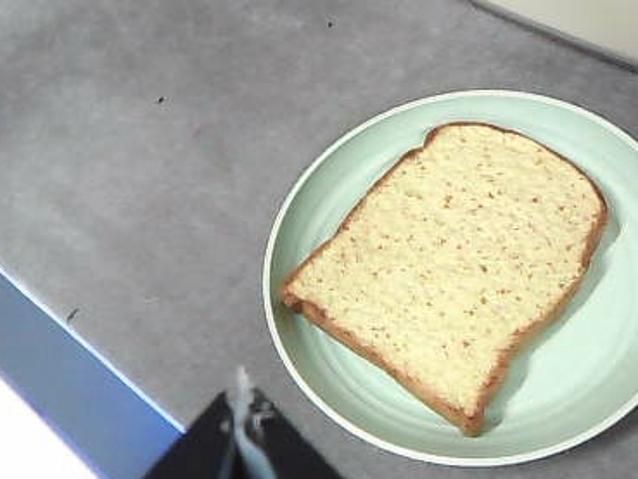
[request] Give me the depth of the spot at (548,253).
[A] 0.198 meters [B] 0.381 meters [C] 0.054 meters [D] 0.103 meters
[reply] [B]
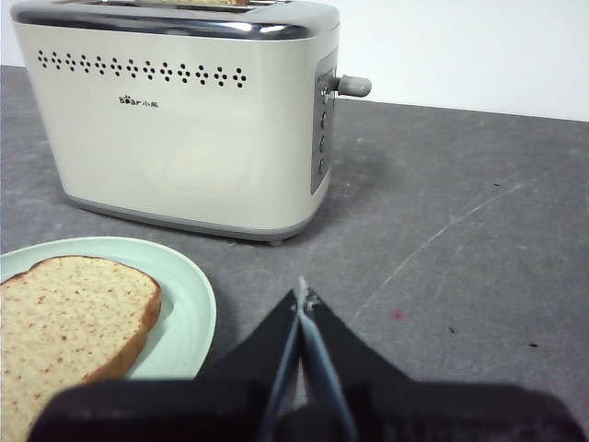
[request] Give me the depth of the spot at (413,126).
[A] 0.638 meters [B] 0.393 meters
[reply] [A]
